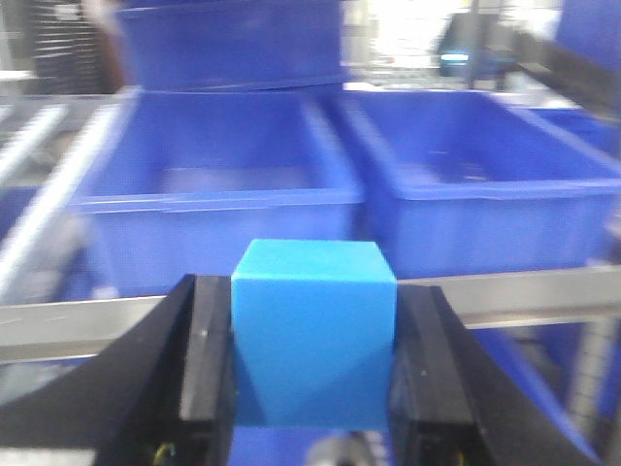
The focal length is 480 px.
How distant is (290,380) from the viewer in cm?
10.7

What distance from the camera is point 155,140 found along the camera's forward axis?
3.118 feet

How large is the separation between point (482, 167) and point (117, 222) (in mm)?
752

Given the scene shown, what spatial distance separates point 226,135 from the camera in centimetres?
100.0

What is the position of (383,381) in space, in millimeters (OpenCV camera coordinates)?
(19, 37, 106)

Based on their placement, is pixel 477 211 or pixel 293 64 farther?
pixel 293 64

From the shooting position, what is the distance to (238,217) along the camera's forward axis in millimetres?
606

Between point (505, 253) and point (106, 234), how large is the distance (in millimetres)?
551

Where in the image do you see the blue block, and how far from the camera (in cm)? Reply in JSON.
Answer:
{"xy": [311, 320], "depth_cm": 10.2}

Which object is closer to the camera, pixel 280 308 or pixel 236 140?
pixel 280 308

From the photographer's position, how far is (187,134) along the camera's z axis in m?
0.99

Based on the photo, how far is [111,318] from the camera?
638mm

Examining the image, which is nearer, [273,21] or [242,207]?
[242,207]

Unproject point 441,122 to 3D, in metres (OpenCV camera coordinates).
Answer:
(0.317, -0.195, 1.066)

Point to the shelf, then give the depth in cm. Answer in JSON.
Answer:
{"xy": [524, 291], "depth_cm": 71.5}

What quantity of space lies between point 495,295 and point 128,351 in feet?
2.34

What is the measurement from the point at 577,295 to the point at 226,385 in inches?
30.62

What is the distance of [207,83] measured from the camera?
38.78 inches

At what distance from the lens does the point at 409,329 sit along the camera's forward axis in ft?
0.32
